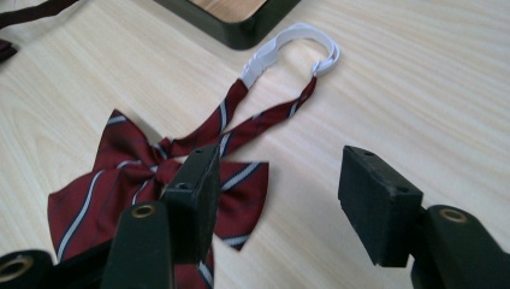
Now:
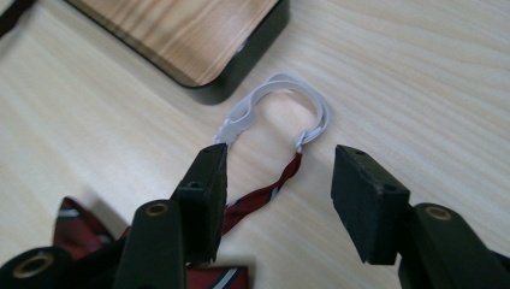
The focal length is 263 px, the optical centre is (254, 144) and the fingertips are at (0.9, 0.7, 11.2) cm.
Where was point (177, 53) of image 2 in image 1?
[217, 10]
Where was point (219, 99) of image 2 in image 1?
[249, 45]
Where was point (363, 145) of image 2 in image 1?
[369, 79]
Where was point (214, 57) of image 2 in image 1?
[247, 13]
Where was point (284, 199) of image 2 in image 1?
[300, 118]
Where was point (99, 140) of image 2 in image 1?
[144, 77]
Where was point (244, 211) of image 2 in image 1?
[267, 122]
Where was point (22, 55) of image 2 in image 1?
[86, 18]
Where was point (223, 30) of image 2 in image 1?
out of view
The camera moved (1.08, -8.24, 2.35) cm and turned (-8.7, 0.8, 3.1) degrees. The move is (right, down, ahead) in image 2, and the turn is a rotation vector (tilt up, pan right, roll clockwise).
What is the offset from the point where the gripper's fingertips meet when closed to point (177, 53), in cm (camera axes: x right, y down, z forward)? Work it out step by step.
In image 1: (217, 10)
Lens distortion: small
Corrected for the turn = (217, 10) rotated by (8.7, -0.8, -3.1) degrees = (200, -43)
Shift in y = -43 − 53 = -96 px
Pixels from centre = -43 − 144 = -187 px
Depth = (focal length × move down − pixels from centre × move ahead) / shift = (263 × (-8.24) − (-187) × 2.35) / (-96) = (-2167.12 − (-439.45)) / (-96) = -1727.67 / (-96) = 18.0 cm
Right of the camera = (x − centre x) × depth / focal length = (177 − 254) × 18.0 / 263 = -5.3 cm
Down from the camera = (y − centre y) × depth / focal length = (53 − 144) × 18.0 / 263 = -6.2 cm
From the fingertips = (right, down, depth) − fingertips = (-5.3, -6.2, 18.0) − (0.9, 0.7, 11.2) = (-6.2, -6.9, 6.8) cm
If I closed now, would that point be between the fingertips? no
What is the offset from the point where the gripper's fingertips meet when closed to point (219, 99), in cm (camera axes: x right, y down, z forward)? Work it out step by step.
In image 1: (249, 45)
Lens distortion: small
Corrected for the turn = (249, 45) rotated by (8.7, -0.8, -3.1) degrees = (238, -3)
Shift in y = -3 − 99 = -102 px
Pixels from centre = -3 − 144 = -147 px
Depth = (focal length × move down − pixels from centre × move ahead) / shift = (263 × (-8.24) − (-147) × 2.35) / (-102) = (-2167.12 − (-345.45)) / (-102) = -1821.67 / (-102) = 17.9 cm
Right of the camera = (x − centre x) × depth / focal length = (219 − 254) × 17.9 / 263 = -2.4 cm
Down from the camera = (y − centre y) × depth / focal length = (99 − 144) × 17.9 / 263 = -3.1 cm
From the fingertips = (right, down, depth) − fingertips = (-2.4, -3.1, 17.9) − (0.9, 0.7, 11.2) = (-3.3, -3.8, 6.7) cm
If I closed now, would that point be between the fingertips? no
